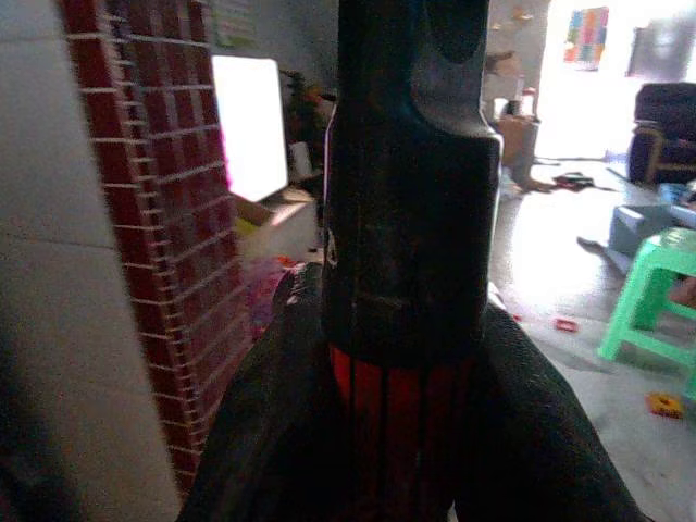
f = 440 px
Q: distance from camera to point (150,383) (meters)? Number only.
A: 0.592
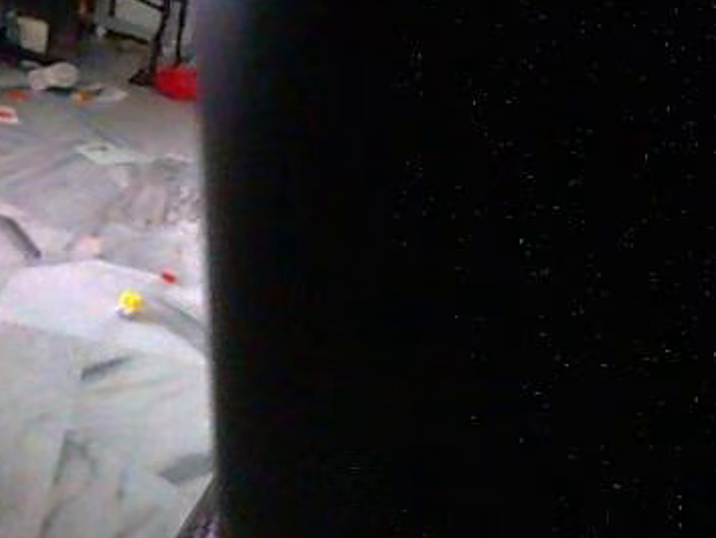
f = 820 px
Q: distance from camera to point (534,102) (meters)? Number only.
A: 0.051
